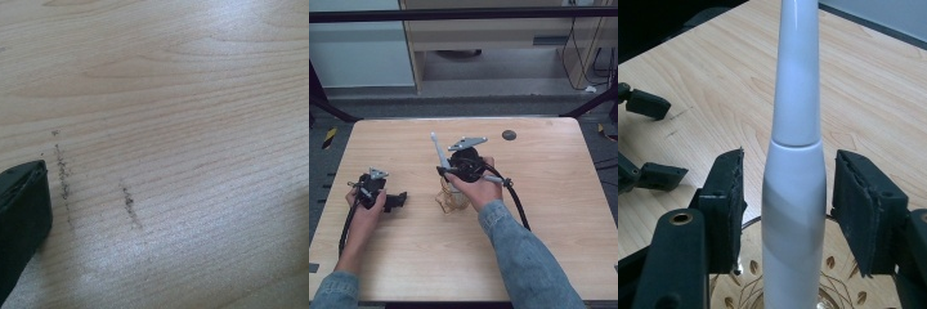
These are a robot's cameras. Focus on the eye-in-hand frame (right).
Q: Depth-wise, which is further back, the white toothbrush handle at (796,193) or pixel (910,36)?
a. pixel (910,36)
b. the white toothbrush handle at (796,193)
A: a. pixel (910,36)
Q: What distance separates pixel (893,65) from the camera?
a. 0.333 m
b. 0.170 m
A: a. 0.333 m
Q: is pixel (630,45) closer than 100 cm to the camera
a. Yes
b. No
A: b. No
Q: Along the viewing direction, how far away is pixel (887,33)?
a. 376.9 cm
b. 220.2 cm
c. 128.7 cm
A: c. 128.7 cm
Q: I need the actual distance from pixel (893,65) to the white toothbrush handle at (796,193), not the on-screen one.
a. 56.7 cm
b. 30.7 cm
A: b. 30.7 cm
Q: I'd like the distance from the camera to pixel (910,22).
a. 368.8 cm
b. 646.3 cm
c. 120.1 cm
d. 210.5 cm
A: c. 120.1 cm
